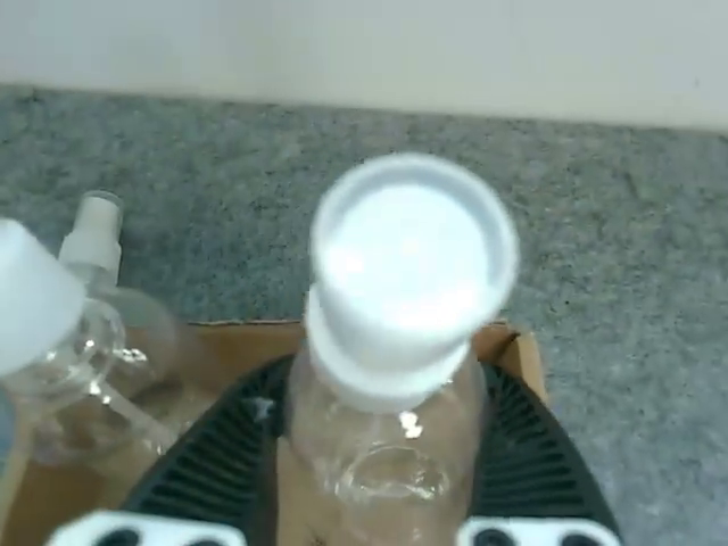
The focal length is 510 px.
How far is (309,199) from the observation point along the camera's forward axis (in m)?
0.236

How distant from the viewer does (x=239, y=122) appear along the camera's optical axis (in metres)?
0.262

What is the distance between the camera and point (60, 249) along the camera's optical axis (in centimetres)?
21.0

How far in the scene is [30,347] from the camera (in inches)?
3.31

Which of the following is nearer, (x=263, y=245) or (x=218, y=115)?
(x=263, y=245)

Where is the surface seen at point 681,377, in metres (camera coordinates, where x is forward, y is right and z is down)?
(0.190, 0.113, 0.038)

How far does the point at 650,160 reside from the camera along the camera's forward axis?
0.785ft

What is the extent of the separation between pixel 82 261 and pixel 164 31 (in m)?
0.122

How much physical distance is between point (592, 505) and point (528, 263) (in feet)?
0.468

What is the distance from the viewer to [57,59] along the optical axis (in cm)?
27.0

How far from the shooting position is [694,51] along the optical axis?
22.2 centimetres

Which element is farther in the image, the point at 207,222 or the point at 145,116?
the point at 145,116

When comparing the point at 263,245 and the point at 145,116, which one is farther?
the point at 145,116

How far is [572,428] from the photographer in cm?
18.3

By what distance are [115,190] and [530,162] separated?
196mm

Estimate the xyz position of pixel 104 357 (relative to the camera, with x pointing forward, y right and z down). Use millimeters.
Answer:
(100, -53, 16)

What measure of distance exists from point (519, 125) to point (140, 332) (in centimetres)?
20.6

